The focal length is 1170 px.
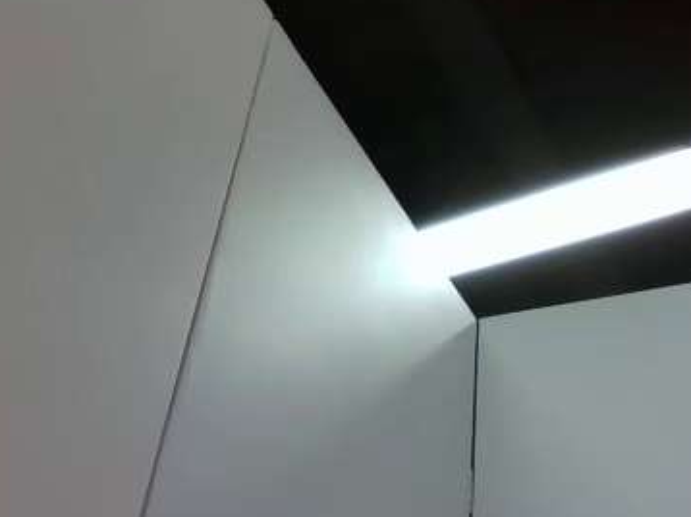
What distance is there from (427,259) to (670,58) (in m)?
1.914

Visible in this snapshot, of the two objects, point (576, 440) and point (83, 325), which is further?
point (576, 440)

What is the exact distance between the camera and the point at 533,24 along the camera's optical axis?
2861 mm

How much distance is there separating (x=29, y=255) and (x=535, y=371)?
67.4 cm

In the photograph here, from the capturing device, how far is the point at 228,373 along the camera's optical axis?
2.385 ft

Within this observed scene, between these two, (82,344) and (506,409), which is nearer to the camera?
(82,344)

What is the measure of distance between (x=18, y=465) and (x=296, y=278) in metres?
0.343

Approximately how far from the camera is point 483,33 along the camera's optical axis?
2.930m

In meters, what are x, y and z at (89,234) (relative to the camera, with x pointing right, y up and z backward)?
(-0.136, 0.013, -0.619)

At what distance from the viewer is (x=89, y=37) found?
0.659m

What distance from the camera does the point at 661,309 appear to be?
43.63 inches

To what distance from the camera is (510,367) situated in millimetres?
1161

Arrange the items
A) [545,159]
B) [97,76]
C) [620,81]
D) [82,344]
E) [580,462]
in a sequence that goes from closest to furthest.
[82,344] → [97,76] → [580,462] → [620,81] → [545,159]

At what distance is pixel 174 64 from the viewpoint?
29.30 inches

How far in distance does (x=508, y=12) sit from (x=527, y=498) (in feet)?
6.497

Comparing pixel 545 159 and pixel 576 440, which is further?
pixel 545 159

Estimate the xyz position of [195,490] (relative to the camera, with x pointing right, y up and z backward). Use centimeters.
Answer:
(-8.5, -13.2, -66.4)

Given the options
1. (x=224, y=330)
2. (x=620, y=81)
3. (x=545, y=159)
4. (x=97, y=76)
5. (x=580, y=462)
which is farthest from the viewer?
(x=545, y=159)

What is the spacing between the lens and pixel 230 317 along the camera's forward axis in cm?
74.4

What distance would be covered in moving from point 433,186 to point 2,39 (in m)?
2.973

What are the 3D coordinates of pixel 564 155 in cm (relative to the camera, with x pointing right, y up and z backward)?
(59.6, 28.3, -325.8)

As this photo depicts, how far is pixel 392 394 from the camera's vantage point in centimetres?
97.1

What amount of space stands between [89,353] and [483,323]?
68.1 centimetres
